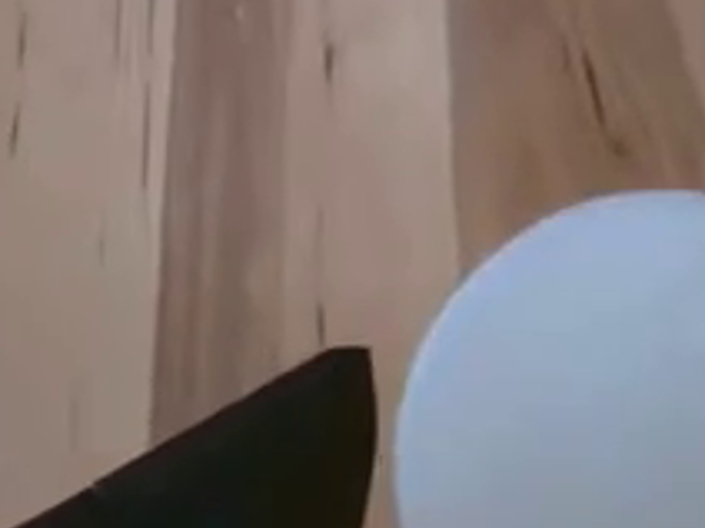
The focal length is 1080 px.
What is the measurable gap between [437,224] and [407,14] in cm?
3.7

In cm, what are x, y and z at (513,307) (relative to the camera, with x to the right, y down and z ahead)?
(1.4, 0.4, 8.9)

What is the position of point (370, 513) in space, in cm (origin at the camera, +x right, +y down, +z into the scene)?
(0.3, 3.4, 15.2)

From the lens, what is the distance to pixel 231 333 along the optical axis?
0.165 m

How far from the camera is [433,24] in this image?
6.92 inches

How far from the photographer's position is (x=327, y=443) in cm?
9.5

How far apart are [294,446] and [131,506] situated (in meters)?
0.015

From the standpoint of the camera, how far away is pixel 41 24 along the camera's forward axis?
0.189m

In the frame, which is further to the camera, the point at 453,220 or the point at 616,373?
the point at 453,220

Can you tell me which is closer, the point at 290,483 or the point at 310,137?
the point at 290,483

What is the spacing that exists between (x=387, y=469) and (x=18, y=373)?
0.180 feet

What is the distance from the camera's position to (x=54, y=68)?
0.185m

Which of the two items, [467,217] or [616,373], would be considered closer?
[616,373]

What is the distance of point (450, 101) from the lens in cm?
17.1

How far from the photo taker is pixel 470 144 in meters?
0.167

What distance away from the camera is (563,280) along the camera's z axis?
89 millimetres

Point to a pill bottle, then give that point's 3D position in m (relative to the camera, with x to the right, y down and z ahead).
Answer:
(670, 469), at (0.025, 0.017, 0.083)
